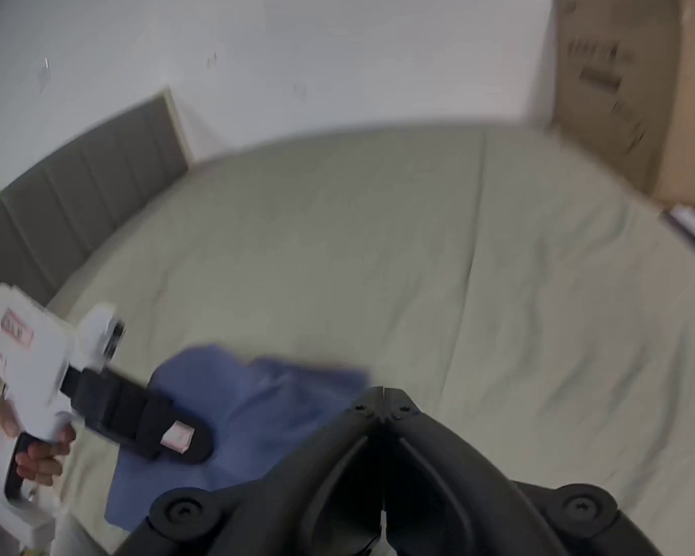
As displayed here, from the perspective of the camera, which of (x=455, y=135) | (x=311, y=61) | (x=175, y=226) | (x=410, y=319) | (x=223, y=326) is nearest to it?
(x=410, y=319)

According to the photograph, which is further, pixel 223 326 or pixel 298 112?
pixel 298 112

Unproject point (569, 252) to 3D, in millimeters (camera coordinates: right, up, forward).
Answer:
(293, 33, 306)

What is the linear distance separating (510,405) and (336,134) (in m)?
0.933

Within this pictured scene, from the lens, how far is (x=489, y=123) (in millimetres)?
785

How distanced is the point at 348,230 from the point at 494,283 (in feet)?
0.739

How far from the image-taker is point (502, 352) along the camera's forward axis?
0.779ft

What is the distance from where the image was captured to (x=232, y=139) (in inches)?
42.13

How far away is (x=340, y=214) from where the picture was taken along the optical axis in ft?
1.544

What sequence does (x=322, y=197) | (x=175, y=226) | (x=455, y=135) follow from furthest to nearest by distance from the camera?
1. (x=455, y=135)
2. (x=175, y=226)
3. (x=322, y=197)

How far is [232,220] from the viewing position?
54.4 centimetres

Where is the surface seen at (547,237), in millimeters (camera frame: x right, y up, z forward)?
(277, 56, 335)

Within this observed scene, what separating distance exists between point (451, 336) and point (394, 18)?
97.8 cm

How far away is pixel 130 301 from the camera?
0.420m

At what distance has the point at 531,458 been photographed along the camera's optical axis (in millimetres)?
164

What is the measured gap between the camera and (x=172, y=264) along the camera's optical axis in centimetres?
47.4

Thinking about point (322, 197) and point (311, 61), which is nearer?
point (322, 197)

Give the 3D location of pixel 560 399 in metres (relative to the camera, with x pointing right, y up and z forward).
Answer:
(0.180, -0.108, 0.189)

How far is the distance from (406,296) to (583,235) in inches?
11.26

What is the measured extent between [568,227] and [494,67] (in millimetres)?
745

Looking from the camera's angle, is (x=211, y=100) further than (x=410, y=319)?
Yes

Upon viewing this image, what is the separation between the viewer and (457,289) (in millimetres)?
304

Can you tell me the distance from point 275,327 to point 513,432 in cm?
25.8
